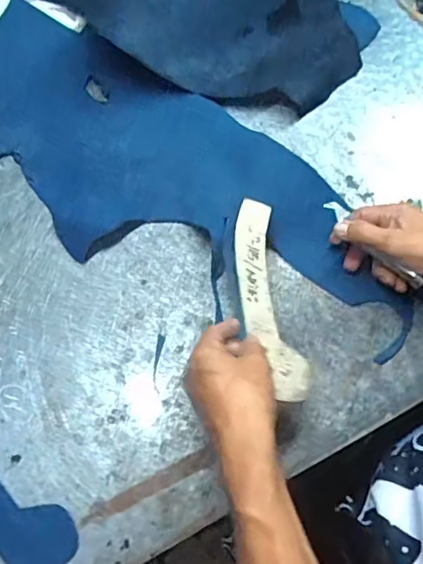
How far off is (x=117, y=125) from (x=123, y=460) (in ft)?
1.322

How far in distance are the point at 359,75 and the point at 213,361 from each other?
0.484 metres

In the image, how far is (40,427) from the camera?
0.508 meters

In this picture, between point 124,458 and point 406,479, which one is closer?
point 406,479

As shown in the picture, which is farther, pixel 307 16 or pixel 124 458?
pixel 307 16

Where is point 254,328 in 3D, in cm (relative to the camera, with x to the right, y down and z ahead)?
(3.9, 4.3, 48.5)

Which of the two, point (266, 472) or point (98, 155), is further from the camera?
point (98, 155)

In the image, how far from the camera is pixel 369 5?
2.491 feet

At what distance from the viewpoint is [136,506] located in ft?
1.547

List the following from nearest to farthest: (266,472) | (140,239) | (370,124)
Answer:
(266,472) < (140,239) < (370,124)

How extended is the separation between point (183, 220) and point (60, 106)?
249 mm

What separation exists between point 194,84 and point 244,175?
0.539 ft

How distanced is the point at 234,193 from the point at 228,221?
32 mm

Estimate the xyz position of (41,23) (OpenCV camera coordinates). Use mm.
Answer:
(-248, -376, 751)

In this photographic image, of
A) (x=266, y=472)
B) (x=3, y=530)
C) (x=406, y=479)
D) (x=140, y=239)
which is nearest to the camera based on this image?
(x=266, y=472)

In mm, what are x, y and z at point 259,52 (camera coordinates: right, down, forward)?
(60, -289, 659)

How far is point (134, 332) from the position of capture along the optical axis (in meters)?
0.551

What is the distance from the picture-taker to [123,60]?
63.4 cm

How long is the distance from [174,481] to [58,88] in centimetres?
52.3

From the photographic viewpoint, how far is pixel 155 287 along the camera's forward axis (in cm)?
57.4

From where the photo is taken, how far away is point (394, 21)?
0.737m

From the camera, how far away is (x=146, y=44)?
0.628m

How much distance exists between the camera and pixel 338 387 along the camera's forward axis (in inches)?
20.40
